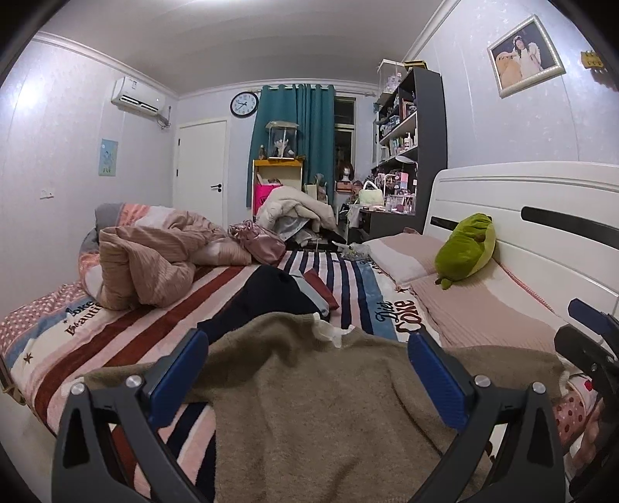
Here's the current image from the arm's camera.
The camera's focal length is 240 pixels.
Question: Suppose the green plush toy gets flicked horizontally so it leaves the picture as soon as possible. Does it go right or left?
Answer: Right

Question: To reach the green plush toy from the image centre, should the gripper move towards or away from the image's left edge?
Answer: Away from

